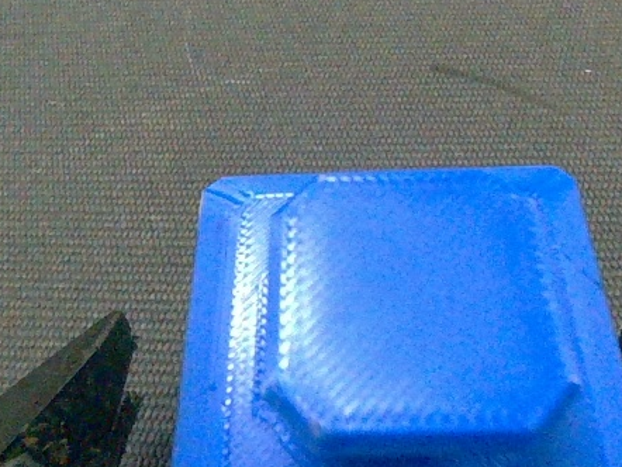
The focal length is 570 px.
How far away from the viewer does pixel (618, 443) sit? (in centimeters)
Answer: 6 cm.
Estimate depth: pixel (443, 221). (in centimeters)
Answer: 7 cm.
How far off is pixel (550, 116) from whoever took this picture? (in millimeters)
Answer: 155 mm.
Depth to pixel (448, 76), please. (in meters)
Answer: 0.16 m.
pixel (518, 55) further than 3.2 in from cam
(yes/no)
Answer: Yes.
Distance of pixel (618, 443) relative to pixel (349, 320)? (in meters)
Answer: 0.03 m.
